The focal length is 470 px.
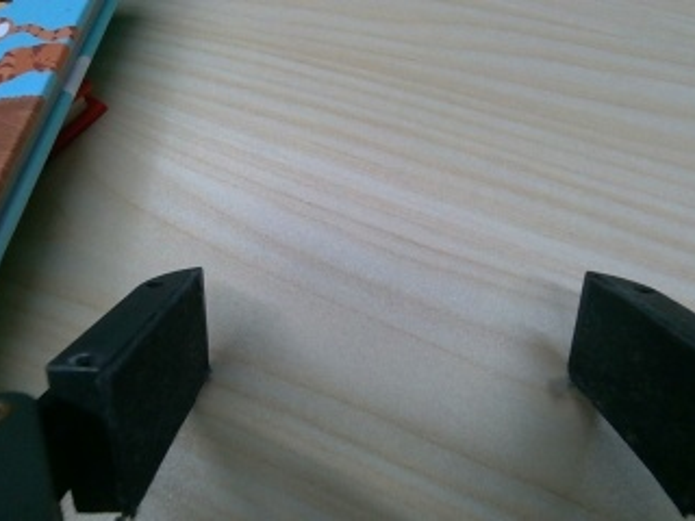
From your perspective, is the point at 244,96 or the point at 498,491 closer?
the point at 498,491

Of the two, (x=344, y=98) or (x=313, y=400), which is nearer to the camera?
(x=313, y=400)

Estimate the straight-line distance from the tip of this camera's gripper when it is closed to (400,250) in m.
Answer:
0.013

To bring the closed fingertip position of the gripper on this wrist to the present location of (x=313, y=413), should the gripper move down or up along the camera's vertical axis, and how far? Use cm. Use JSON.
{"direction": "down", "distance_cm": 2.3}

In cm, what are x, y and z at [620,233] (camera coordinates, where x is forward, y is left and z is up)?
(11.9, -6.9, 0.7)

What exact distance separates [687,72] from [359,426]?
150 mm

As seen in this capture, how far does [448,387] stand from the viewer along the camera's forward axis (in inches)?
3.92

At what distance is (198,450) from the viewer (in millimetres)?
92

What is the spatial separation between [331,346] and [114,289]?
53 mm

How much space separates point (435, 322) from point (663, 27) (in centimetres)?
13.8

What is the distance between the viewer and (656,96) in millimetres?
143

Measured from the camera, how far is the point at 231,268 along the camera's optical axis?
11.3 centimetres

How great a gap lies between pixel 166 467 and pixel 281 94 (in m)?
0.105

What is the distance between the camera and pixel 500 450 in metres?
0.093

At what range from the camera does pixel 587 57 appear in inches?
5.98

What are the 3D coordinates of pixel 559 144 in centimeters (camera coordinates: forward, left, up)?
(13.4, -6.0, 3.3)

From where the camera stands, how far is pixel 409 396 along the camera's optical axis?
98 millimetres

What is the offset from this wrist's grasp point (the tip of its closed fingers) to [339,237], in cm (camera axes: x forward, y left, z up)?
(0.5, 0.9, 1.4)

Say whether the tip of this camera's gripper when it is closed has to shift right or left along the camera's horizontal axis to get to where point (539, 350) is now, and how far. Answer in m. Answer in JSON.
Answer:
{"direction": "right", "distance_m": 0.035}

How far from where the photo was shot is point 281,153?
0.429 feet

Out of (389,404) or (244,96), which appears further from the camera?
(244,96)

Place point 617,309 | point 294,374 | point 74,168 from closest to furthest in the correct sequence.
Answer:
1. point 617,309
2. point 294,374
3. point 74,168

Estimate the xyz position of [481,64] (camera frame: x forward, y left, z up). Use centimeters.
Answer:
(15.0, -4.2, 6.3)

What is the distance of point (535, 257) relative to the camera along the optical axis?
11.5cm

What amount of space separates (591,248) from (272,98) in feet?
0.320

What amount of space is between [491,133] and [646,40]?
2.83 inches

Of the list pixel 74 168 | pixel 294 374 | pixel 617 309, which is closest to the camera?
pixel 617 309
